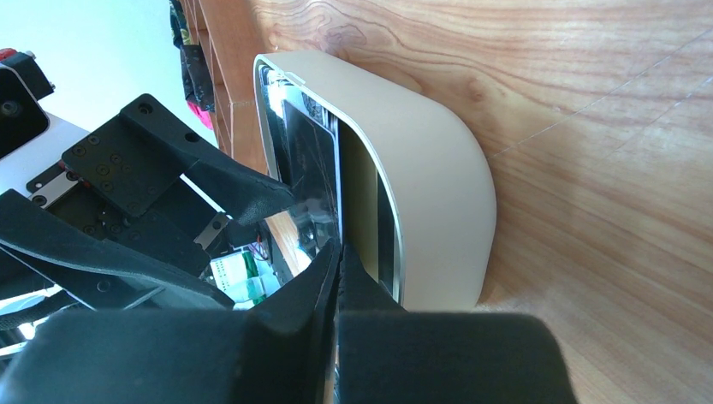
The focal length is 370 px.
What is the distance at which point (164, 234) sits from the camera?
222 millimetres

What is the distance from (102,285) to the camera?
0.191 metres

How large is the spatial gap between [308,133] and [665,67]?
128mm

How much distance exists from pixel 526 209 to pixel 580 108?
3.6 cm

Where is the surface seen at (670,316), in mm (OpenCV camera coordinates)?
(74, 27, 86)

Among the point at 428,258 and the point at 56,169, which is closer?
the point at 428,258

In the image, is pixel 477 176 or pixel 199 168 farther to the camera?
pixel 199 168

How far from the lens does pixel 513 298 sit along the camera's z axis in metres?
0.134

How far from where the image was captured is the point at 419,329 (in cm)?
3.3

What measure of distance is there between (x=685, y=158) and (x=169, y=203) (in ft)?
0.810

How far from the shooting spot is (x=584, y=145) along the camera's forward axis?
3.72 inches

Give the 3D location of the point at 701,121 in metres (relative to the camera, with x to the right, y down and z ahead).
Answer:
(0.068, -0.016, 0.072)

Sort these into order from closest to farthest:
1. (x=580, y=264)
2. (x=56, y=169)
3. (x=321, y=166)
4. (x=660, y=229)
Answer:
(x=660, y=229)
(x=580, y=264)
(x=321, y=166)
(x=56, y=169)

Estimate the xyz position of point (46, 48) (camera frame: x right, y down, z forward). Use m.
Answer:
(-0.622, -0.309, 0.729)

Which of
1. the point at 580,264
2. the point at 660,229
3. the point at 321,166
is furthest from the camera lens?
the point at 321,166

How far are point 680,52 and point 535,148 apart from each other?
0.133 feet

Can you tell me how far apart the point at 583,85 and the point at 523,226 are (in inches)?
1.88

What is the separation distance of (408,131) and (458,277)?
0.052m

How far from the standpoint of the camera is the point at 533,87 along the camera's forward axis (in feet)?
0.339

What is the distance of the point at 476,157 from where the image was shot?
0.120 meters

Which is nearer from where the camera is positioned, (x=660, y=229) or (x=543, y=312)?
(x=660, y=229)

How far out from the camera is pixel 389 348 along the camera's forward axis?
0.104ft

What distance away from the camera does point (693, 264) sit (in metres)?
0.079
